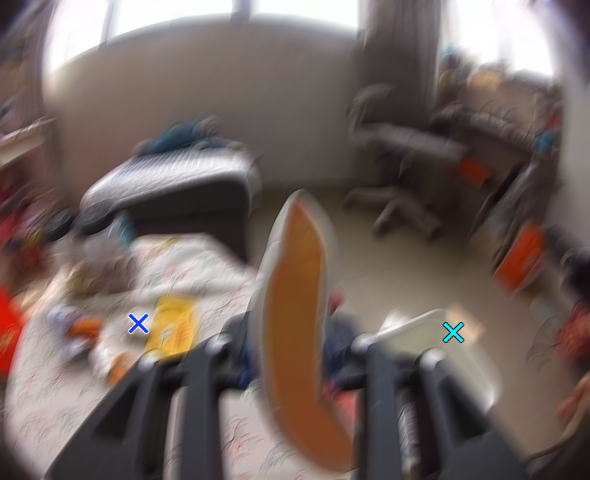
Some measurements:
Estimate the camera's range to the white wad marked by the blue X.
0.277 m
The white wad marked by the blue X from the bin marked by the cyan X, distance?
0.528 m
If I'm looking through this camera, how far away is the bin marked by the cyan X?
0.309 m
